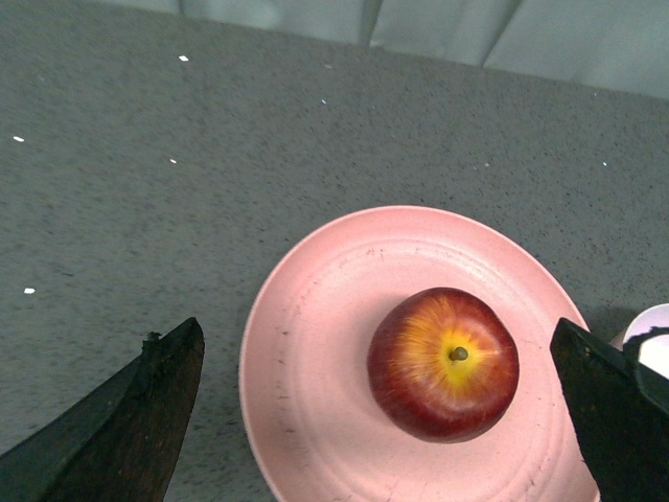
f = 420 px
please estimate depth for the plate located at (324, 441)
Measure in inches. about 9.6 inches
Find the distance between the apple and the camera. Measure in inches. about 8.0 inches
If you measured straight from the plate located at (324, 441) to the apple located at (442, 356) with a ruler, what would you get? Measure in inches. about 3.6 inches
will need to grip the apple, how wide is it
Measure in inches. about 2.9 inches
